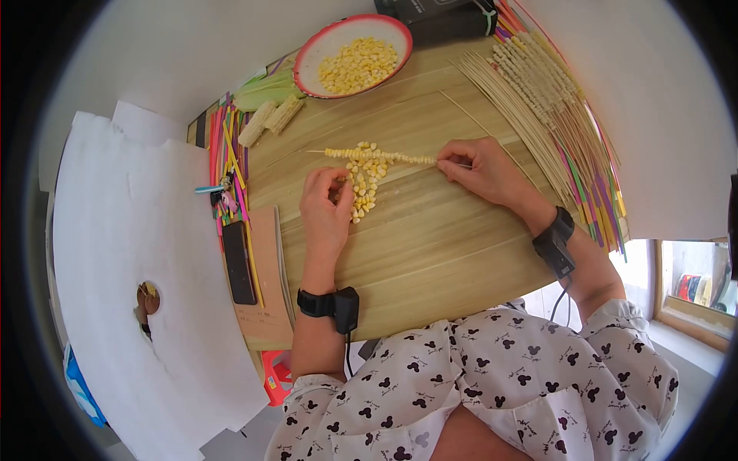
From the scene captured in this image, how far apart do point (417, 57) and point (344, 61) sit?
0.133 meters

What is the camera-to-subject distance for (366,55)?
33.2cm

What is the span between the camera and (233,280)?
0.387 m

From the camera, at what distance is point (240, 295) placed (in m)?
0.383

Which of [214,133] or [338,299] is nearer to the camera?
[338,299]

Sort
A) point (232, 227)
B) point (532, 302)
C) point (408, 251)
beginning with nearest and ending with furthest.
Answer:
point (408, 251), point (232, 227), point (532, 302)

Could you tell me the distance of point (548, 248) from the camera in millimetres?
226

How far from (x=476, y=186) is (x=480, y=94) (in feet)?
0.591

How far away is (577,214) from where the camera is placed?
29.2 cm

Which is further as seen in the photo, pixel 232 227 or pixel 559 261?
pixel 232 227

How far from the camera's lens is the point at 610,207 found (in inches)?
10.36

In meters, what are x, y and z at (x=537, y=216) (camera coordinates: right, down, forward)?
(0.191, -0.015, 0.259)

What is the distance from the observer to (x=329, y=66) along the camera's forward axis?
0.356 meters

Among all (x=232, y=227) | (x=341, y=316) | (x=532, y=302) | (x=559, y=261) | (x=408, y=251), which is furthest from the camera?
(x=532, y=302)

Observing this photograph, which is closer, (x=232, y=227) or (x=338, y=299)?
(x=338, y=299)

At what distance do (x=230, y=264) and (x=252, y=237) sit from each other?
0.085m

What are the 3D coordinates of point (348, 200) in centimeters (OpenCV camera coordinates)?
(-5.6, -3.9, 33.0)

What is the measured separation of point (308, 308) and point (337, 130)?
28.6 centimetres

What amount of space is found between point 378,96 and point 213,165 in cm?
37.3

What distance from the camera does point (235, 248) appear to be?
0.384 metres

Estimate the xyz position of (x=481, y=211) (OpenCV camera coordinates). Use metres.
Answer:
(0.135, -0.024, 0.322)

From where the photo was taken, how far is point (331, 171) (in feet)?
1.067

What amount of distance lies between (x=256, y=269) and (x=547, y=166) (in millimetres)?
527
